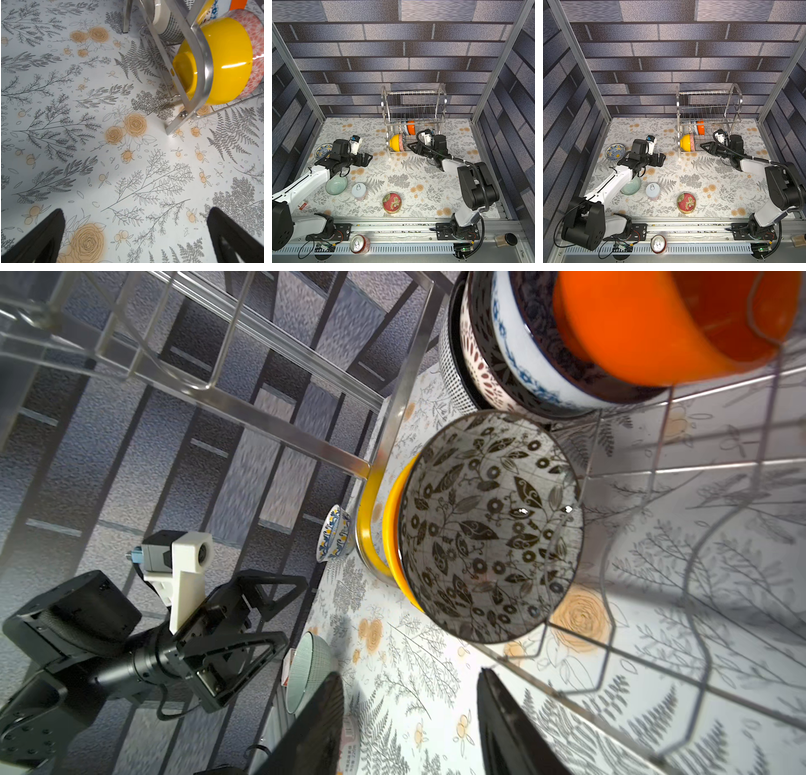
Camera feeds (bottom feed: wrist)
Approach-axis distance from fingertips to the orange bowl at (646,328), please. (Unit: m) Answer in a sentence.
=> Only counting the approach direction, the orange bowl at (646,328) is forward of the fingertip plane by 0.063 meters.
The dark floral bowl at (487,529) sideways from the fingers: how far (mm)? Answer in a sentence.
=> The lateral shift required before the jaws line up with the dark floral bowl at (487,529) is 56 millimeters right.
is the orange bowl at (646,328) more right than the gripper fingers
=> Yep.
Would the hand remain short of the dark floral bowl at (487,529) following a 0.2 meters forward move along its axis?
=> Nope.
